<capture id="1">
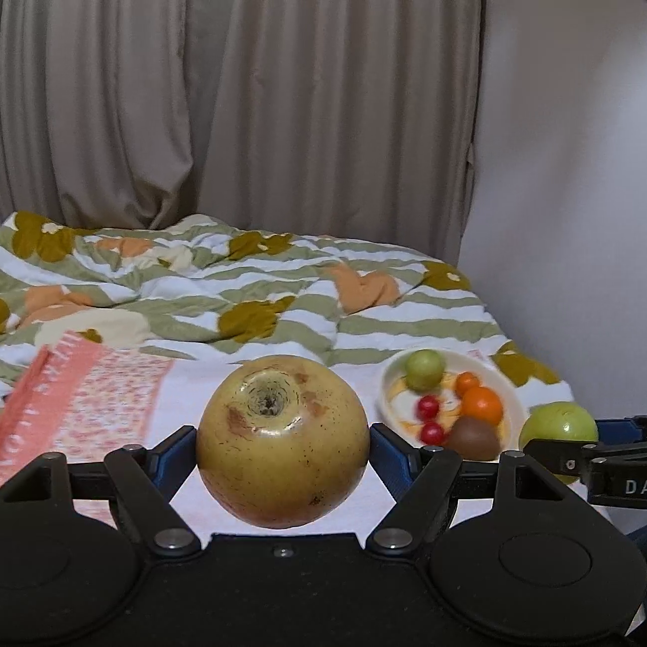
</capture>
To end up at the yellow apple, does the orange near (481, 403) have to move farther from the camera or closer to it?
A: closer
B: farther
A
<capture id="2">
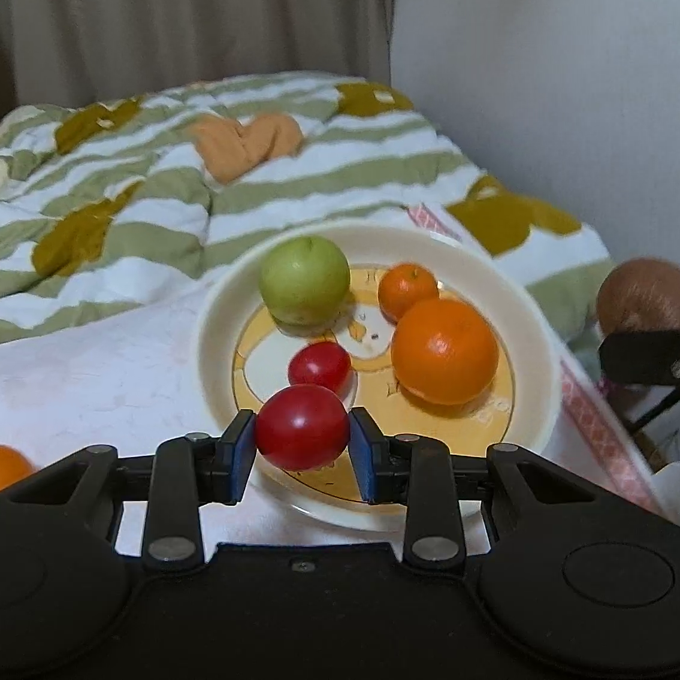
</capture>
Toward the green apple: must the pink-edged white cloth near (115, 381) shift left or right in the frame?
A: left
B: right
B
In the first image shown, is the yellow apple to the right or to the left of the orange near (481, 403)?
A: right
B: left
B
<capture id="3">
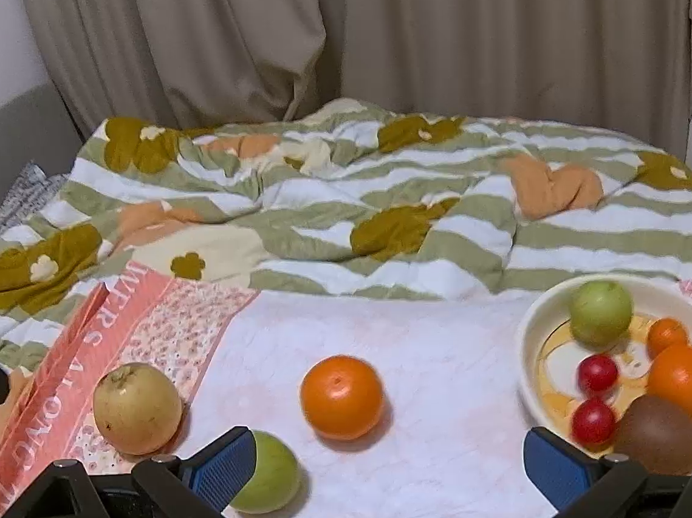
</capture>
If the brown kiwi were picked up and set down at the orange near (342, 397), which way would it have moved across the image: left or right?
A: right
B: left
B
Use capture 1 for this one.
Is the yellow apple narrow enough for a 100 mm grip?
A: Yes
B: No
A
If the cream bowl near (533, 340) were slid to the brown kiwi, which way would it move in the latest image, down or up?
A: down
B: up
A
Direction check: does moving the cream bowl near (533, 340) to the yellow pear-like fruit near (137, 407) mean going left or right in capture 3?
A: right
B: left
B
